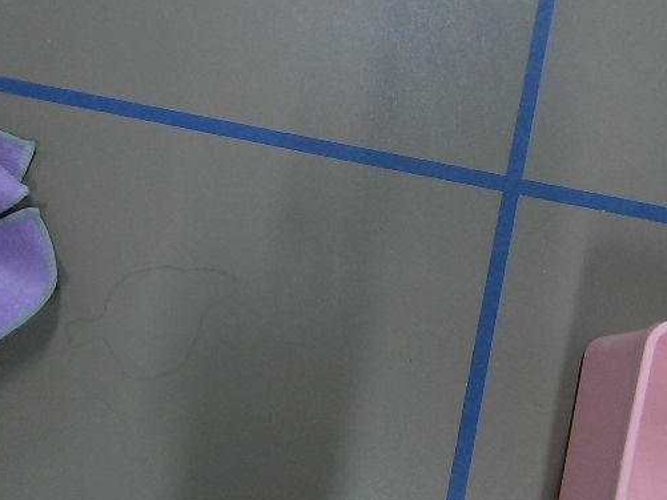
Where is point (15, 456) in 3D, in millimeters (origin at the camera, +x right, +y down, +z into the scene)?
(-190, 124, 376)

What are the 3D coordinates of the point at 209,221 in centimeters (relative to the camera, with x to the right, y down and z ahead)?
(-7.7, -1.8, 38.5)

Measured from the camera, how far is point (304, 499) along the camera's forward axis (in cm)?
36.3

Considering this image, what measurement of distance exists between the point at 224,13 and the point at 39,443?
0.954 ft

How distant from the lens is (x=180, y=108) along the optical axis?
0.395 metres

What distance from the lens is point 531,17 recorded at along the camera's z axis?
38.7 cm

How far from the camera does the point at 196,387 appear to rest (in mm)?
374

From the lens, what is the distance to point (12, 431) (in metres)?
0.378

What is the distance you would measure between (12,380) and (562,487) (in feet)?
1.082

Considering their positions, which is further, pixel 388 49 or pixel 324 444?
pixel 388 49

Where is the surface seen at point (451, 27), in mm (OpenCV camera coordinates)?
(76, -143, 390)

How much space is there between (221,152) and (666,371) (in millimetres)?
298

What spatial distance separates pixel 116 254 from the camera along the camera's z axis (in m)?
0.386

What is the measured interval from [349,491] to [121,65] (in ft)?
0.988

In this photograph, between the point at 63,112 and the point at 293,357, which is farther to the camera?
the point at 63,112

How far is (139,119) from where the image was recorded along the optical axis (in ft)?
1.297

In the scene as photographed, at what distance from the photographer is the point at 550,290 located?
367mm

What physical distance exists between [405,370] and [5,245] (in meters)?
0.256

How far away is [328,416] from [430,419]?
6.0cm

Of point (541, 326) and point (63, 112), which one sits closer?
point (541, 326)

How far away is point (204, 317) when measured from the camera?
1.242ft
